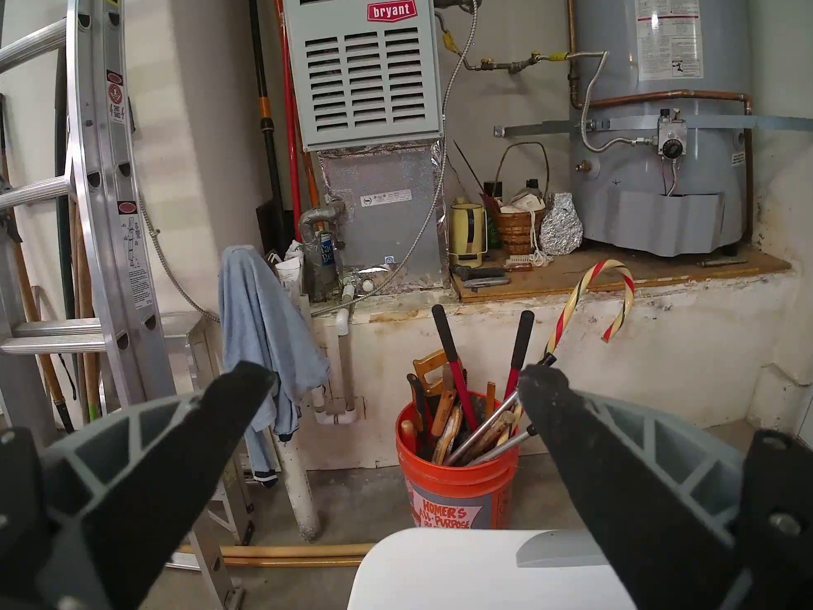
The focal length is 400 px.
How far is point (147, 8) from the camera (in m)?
0.853
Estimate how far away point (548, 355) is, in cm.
91.0
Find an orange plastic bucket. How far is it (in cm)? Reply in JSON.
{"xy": [449, 495], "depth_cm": 90.3}
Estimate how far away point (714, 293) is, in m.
1.109
